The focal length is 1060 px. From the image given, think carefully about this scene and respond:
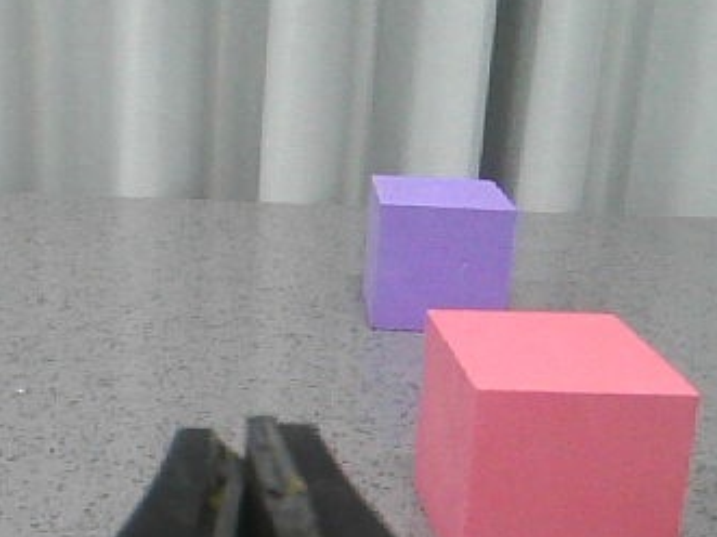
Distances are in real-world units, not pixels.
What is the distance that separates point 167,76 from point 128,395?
0.34 meters

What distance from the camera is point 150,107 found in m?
0.69

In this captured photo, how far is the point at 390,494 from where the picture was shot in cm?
34.7

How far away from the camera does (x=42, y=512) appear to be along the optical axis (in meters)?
0.32

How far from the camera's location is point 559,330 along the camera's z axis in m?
0.33

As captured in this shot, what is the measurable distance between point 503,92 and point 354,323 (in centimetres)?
29.5

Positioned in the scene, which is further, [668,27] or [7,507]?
[668,27]

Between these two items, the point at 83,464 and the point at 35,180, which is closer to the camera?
the point at 83,464

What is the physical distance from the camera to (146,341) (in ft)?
1.49

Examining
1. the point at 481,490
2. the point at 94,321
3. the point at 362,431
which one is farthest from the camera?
the point at 94,321

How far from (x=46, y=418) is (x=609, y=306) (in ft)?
0.97

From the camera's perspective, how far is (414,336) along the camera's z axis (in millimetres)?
486

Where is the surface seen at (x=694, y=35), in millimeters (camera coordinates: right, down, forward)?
(220, -154, 735)

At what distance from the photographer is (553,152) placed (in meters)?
0.73

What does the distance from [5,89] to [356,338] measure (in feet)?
1.17

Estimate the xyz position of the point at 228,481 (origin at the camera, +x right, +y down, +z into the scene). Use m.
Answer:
(-0.013, 0.022, 0.110)

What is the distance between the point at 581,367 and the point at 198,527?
222 millimetres

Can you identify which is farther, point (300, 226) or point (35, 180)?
point (35, 180)

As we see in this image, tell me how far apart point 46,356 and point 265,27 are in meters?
0.34

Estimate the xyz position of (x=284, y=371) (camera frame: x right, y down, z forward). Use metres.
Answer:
(-0.030, 0.042, 0.436)

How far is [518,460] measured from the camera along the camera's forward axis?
29.2 centimetres

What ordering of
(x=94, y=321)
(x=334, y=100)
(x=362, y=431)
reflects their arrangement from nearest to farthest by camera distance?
(x=362, y=431) < (x=94, y=321) < (x=334, y=100)

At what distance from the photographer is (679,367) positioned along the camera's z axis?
1.563ft
